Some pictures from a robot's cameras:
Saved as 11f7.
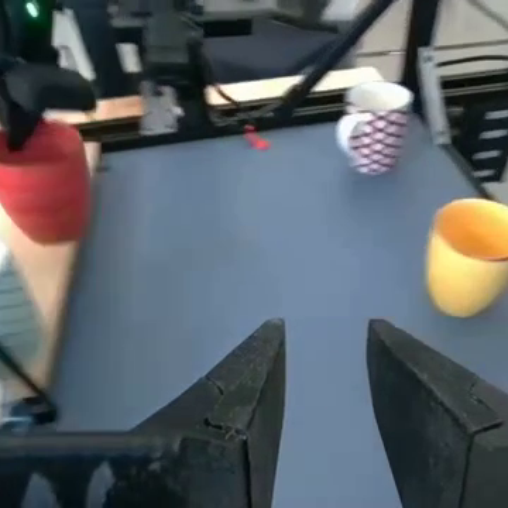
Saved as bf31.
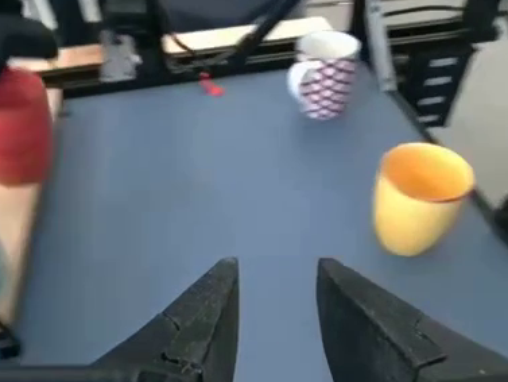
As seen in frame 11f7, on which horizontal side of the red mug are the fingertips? right
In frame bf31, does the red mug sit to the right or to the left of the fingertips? left
